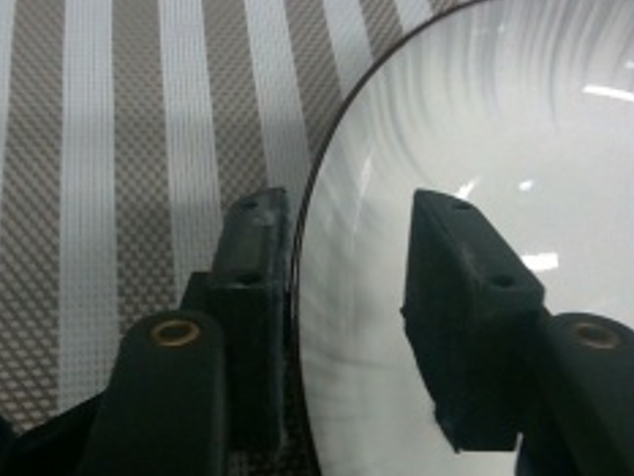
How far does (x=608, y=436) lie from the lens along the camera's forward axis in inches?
2.16

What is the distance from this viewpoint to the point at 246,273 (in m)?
0.078

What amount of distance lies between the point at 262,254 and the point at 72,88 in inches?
3.14

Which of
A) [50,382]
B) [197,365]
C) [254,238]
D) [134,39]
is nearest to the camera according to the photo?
[197,365]

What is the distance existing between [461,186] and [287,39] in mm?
60

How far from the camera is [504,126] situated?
0.153 m

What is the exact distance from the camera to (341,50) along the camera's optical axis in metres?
0.159

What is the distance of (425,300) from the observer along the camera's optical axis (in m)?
0.092

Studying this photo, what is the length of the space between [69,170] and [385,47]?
9.1cm

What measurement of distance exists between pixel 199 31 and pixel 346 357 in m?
0.095

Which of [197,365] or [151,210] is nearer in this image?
[197,365]

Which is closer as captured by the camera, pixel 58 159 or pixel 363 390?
pixel 363 390

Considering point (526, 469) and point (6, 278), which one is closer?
point (526, 469)

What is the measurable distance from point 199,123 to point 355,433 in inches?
3.15

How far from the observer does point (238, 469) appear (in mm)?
112

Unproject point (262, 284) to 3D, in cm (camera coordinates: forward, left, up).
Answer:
(7.5, 0.7, -0.6)

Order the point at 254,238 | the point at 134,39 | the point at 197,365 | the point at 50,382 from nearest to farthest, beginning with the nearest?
the point at 197,365 → the point at 254,238 → the point at 50,382 → the point at 134,39

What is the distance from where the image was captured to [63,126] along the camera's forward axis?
129mm

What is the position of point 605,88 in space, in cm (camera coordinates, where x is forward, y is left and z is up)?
(16.0, -7.7, 4.0)

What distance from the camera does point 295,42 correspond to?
156 millimetres

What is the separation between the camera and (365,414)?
0.099 m

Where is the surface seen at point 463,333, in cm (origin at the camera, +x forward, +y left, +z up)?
(7.6, -1.8, -1.2)

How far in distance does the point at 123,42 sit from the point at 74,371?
0.080 meters
